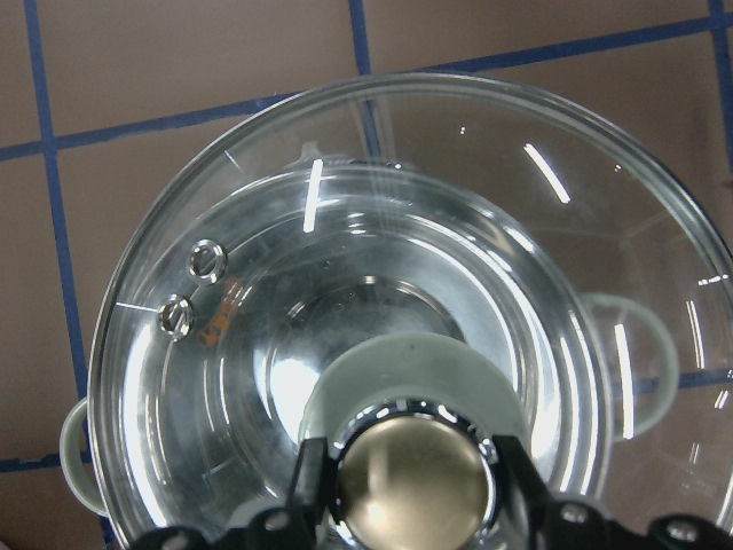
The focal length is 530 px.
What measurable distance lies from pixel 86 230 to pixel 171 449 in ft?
0.822

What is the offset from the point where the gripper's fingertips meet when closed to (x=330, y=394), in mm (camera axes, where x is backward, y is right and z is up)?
(-1, -23, 22)

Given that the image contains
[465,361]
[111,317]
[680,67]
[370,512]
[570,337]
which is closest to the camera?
[370,512]

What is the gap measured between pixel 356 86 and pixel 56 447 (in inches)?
14.60

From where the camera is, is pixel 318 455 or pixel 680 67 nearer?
pixel 318 455

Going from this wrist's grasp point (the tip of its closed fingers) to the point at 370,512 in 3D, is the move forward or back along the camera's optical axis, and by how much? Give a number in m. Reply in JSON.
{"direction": "back", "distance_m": 0.025}

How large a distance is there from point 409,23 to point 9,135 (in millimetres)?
314

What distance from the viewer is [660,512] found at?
31.6 centimetres

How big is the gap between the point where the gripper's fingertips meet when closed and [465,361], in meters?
0.036

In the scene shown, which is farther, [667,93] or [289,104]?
[667,93]

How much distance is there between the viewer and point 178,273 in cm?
21.0

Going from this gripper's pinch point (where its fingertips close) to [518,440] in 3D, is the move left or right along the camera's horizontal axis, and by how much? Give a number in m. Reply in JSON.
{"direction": "right", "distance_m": 0.031}

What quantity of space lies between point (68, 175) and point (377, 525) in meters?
0.378

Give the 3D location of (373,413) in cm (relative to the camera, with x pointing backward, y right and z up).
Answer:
(-14.4, 0.1, -3.7)

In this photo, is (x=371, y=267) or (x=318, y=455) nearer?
(x=318, y=455)

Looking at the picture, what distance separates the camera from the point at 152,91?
0.394m

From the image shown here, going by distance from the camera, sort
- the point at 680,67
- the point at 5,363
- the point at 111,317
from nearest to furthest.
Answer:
the point at 111,317, the point at 680,67, the point at 5,363

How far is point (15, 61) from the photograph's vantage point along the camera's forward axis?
405 millimetres

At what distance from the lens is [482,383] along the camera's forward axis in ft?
0.529

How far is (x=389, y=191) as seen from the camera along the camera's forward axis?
0.227 m

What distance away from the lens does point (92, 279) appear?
1.316ft

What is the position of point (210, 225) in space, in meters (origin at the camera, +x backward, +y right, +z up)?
(-0.210, -0.063, 0.020)

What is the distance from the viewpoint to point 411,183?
0.226 m

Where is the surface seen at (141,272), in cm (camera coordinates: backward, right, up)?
(-20.3, -8.7, 0.1)

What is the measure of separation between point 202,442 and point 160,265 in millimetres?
79

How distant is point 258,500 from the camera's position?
241 mm

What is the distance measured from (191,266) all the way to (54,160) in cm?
26.8
